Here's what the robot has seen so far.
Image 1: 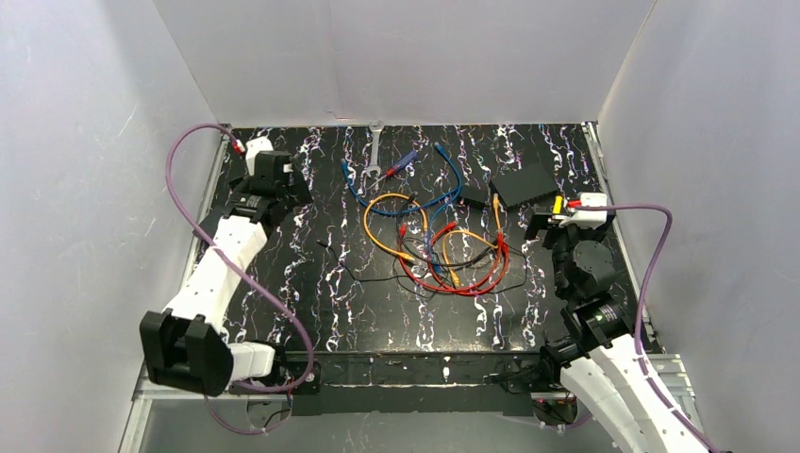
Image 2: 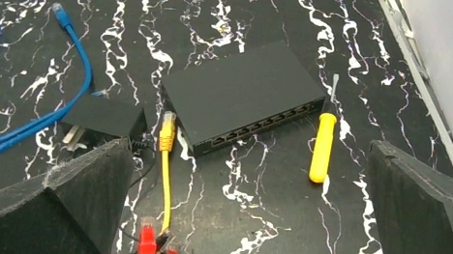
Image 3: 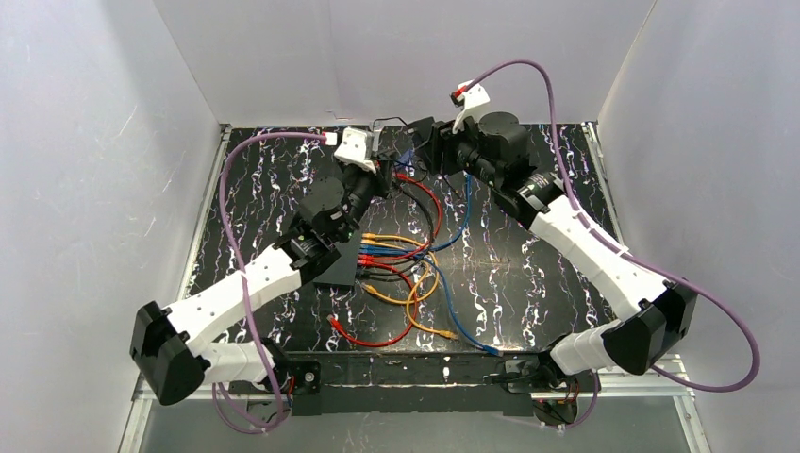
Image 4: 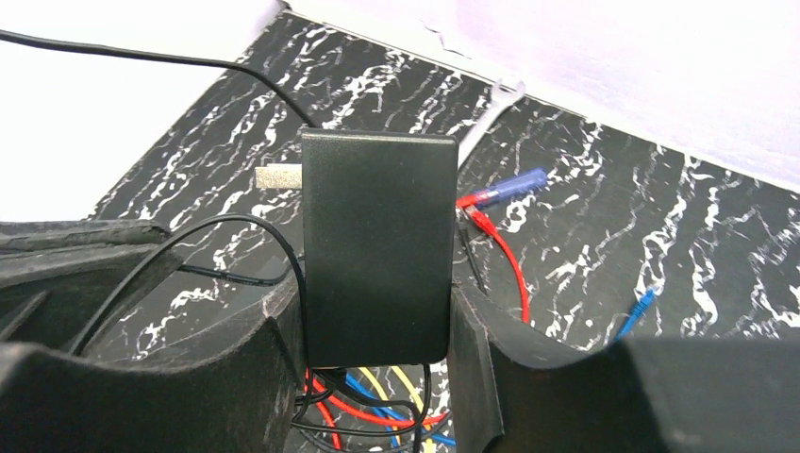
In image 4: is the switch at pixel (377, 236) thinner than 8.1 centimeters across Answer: yes
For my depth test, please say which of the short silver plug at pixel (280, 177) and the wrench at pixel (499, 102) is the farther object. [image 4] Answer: the wrench
